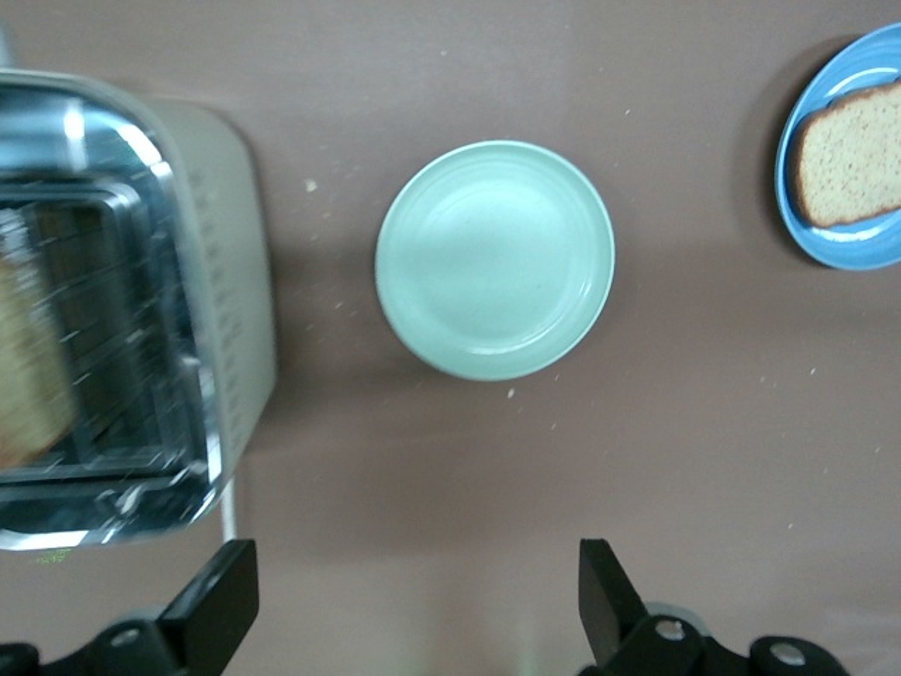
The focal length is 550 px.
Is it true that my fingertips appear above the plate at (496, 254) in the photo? no
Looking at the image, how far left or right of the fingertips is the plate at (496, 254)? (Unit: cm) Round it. 4 to the right
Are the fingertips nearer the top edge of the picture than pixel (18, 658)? yes
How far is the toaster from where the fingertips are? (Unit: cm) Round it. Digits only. 20
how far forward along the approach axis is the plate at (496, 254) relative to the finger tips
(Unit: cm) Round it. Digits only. 31
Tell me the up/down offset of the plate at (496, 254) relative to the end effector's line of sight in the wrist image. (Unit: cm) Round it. 11 up
